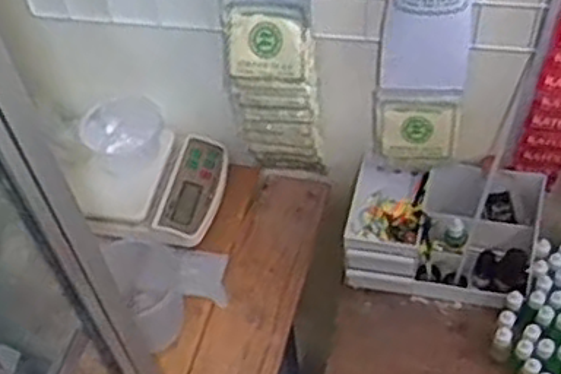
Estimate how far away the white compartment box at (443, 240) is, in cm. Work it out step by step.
Opposite edges: (347, 214), (536, 242)
Actual size ≈ 23.9 cm
Size in pixels = √((536 − 347)² + (242 − 214)²) = 191 px
Focal length ≈ 840 px
Depth = focal length × actual size ÷ size in pixels = 840 × 23.9 ÷ 191 = 105.1 cm
